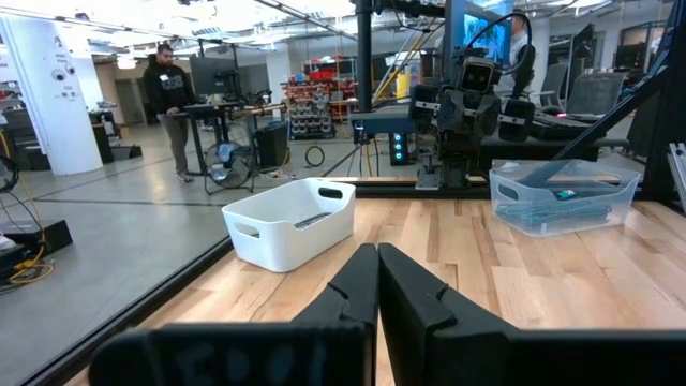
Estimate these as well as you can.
Which one is more distant from the lens: the surface at [177, 251] or the surface at [520, 250]? Answer: surface at [177, 251]
Which one is more distant from the lens: the surface at [397, 336] or the surface at [238, 191]? Answer: surface at [238, 191]
Which one is more distant from the lens: the surface at [222, 65] or the surface at [84, 52]? Answer: surface at [84, 52]
Measure the surface at [547, 241] to the surface at [397, 336], straight line. (Unit: feet) Answer: 1.2
Estimate depth: the surface at [547, 241]. (Unit: feet) Answer: 1.3
What's the distance between the surface at [177, 251] and the surface at [84, 52]? (Unit: feet) Answer: 11.2
What's the straight distance from the surface at [222, 65] over to the surface at [520, 250]? (Unit: feet) Answer: 11.1
